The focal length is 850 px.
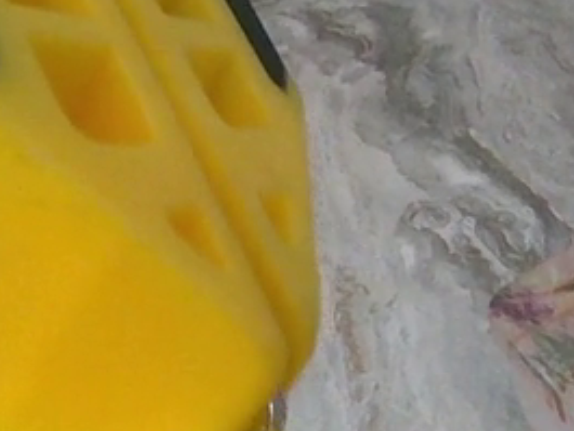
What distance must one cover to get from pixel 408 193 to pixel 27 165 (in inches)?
18.39

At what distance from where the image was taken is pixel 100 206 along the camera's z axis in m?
0.060

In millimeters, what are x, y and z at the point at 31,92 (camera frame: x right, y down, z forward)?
(-19, -9, 60)

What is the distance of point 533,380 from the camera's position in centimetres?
32.9

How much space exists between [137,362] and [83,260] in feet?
0.035

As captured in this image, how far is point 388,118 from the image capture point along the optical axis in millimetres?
562

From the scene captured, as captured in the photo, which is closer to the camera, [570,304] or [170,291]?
[170,291]

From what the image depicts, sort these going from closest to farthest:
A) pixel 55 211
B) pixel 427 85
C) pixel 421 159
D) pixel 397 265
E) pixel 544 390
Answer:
pixel 55 211, pixel 544 390, pixel 397 265, pixel 421 159, pixel 427 85

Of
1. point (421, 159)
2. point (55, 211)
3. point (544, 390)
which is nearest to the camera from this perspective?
point (55, 211)

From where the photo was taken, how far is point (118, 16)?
76 millimetres

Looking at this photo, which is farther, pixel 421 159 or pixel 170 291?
pixel 421 159

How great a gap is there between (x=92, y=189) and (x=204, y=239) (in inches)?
0.50

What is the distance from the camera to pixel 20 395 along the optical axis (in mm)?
67

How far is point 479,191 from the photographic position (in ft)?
1.637

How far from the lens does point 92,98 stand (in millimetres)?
72

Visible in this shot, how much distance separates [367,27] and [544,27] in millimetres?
129

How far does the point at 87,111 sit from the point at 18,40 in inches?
0.46

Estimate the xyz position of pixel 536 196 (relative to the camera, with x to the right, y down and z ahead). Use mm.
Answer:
(137, -11, 484)

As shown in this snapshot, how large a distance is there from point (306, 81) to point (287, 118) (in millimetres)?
529

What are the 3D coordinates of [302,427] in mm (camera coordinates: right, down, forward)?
(7, 107, 438)

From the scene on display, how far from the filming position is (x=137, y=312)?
65 mm

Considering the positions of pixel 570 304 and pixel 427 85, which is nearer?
pixel 570 304

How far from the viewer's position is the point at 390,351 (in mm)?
450
